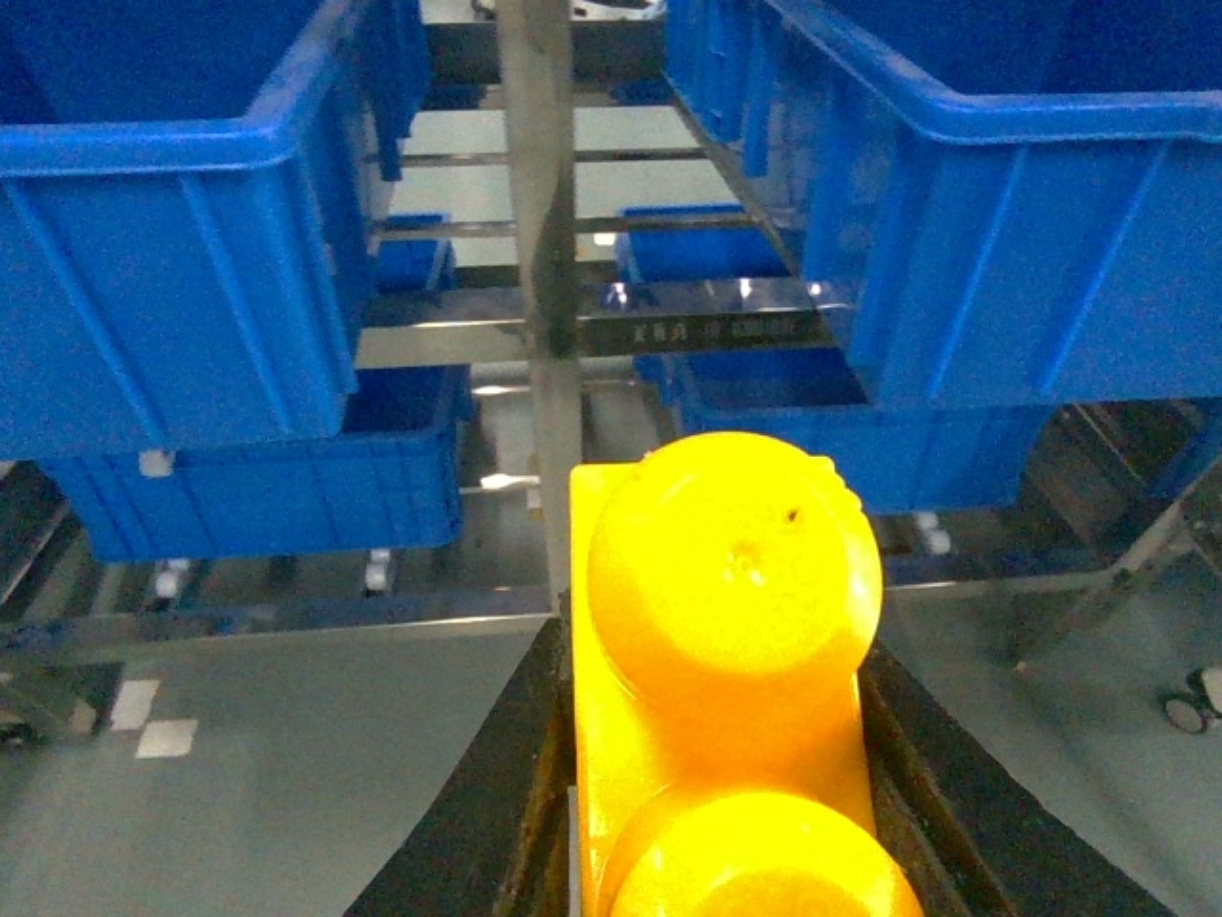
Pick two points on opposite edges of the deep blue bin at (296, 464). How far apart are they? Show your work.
Real span: about 41.5 cm
Edge pixels: (55, 478), (455, 455)
Span in the image = sqrt((455 - 55)^2 + (478 - 455)^2) = 401 px
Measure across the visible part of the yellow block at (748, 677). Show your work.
Real span: about 2.8 cm
Edge pixels: (576, 684), (854, 673)
Span in the image = sqrt((854 - 576)^2 + (684 - 673)^2) = 278 px
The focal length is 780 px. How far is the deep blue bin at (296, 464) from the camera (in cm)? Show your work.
Distance from the camera = focal length * real span / span in the image = 780 * 41.5 / 401 = 80.7 cm
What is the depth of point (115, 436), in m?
0.41
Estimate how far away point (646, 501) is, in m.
0.07
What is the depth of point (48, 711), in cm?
95.3
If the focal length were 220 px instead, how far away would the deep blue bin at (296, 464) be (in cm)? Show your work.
Distance from the camera = focal length * real span / span in the image = 220 * 41.5 / 401 = 22.8 cm
